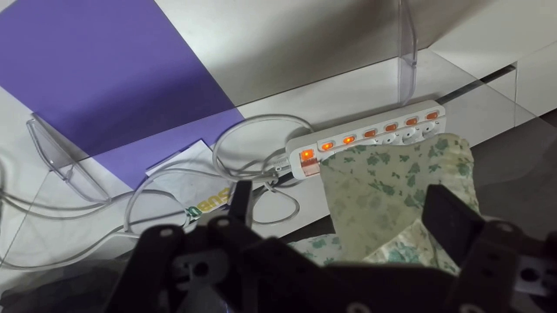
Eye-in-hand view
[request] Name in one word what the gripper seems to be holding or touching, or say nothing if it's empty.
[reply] Cloth
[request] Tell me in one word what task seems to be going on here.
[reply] Wiping
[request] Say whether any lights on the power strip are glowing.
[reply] Yes, some are glowing.
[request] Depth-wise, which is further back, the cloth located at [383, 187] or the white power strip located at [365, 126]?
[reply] the white power strip
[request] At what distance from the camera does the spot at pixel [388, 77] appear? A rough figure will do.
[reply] approx. 59 cm
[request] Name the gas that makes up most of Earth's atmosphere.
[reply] Nitrogen
